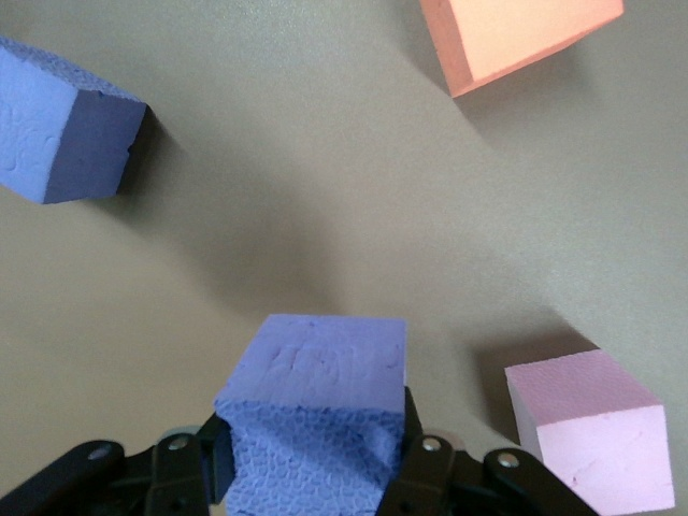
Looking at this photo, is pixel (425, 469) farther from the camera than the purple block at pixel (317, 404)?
No
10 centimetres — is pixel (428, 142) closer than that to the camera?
No
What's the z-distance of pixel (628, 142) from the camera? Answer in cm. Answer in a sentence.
From where the picture was taken, pixel (628, 142) is about 22.2 centimetres away.
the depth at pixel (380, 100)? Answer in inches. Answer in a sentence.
The camera is separated from pixel (380, 100) by 8.9 inches.
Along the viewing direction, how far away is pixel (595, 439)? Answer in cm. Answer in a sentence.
Pixel (595, 439) is at a depth of 20.7 centimetres.
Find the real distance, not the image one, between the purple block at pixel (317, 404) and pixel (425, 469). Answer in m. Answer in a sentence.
Measured point to point, the purple block at pixel (317, 404) and pixel (425, 469) are 0.037 metres apart.
